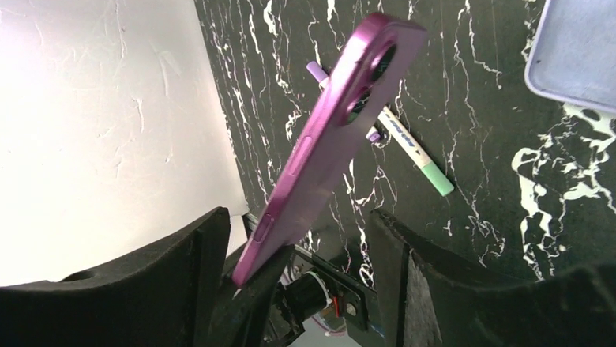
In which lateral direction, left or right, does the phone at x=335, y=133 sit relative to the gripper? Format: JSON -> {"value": "right"}
